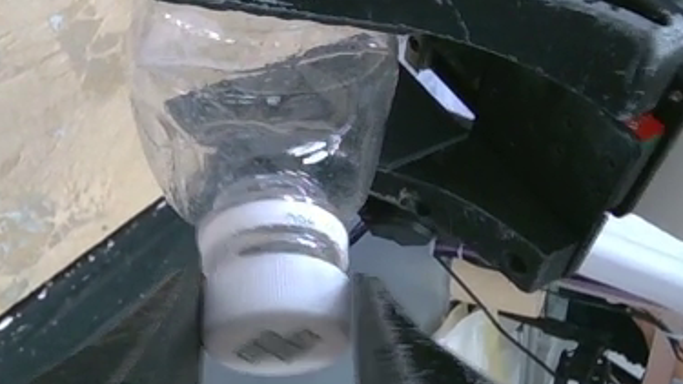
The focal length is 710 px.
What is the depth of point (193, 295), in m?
0.137
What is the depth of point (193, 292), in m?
0.138
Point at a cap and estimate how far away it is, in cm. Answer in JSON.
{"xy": [274, 306], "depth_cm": 12.9}
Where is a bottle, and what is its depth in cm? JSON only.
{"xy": [261, 111], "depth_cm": 15.8}
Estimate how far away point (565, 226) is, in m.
0.195
